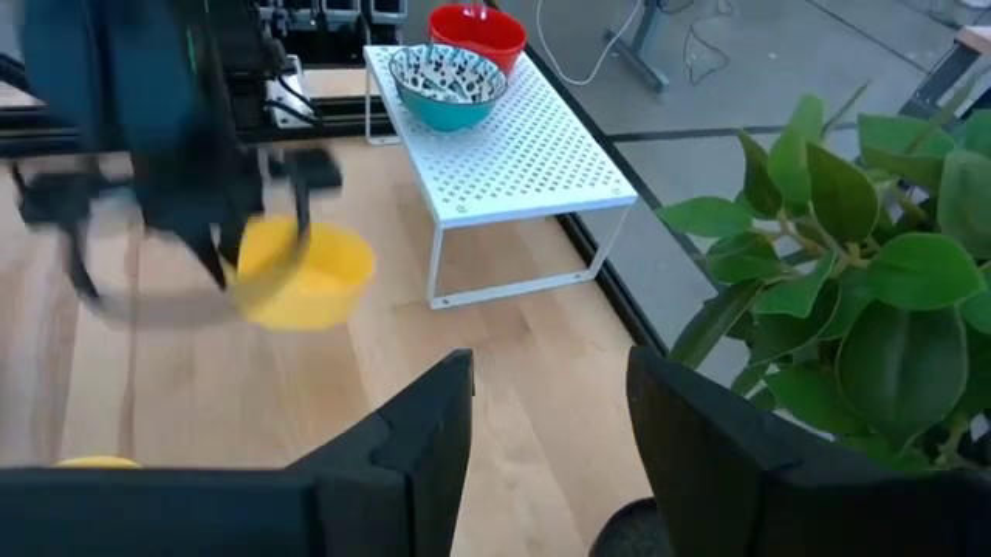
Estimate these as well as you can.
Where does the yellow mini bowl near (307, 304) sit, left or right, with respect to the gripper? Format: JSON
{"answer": "left"}

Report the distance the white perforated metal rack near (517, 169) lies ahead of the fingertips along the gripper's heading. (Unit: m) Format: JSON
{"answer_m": 0.429}

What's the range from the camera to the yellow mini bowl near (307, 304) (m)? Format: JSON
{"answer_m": 0.393}

